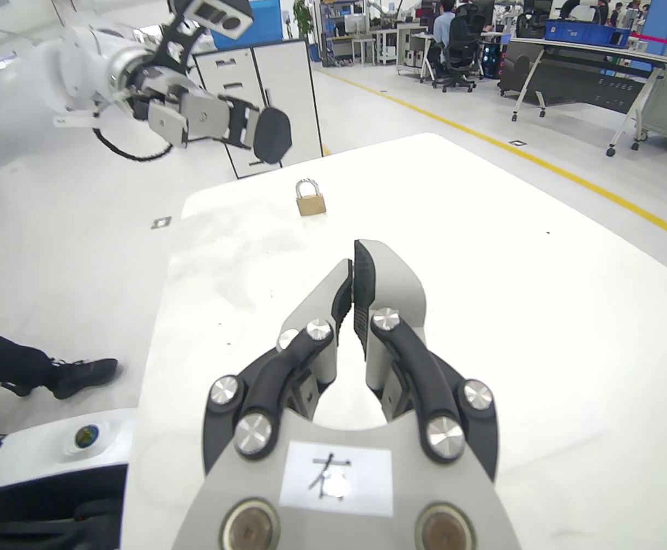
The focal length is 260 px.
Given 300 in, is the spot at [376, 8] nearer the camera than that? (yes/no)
Yes.

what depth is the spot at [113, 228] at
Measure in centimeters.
200.4 cm.

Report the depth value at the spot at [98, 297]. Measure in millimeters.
1465 mm.

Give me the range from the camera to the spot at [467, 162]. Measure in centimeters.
47.1 cm.

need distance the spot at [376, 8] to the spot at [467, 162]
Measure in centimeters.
671.7 cm.

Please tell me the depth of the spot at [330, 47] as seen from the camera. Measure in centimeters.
512.6 cm.

